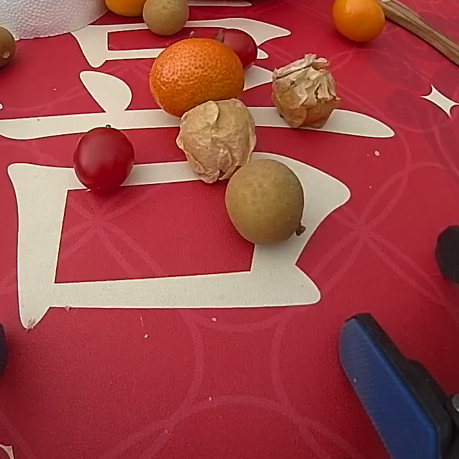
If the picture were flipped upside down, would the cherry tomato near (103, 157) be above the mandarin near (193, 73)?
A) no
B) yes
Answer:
B
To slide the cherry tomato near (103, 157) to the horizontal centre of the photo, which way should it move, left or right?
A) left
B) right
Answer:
B
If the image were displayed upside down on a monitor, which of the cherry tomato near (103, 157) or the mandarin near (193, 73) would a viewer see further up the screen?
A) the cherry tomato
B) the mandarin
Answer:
A
